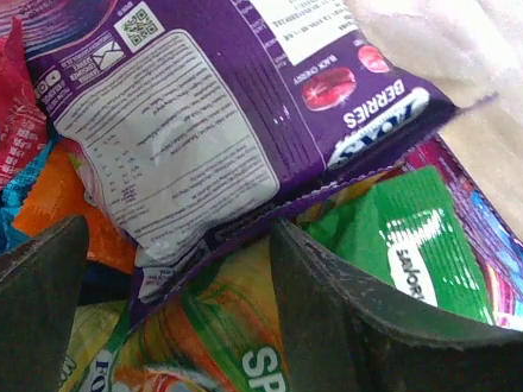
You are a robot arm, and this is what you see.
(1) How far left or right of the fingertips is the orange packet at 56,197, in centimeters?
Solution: Probably 5.1 centimeters left.
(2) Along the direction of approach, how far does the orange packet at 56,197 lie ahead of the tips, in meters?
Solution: Looks like 0.017 meters.
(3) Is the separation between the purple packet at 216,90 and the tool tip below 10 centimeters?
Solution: Yes.
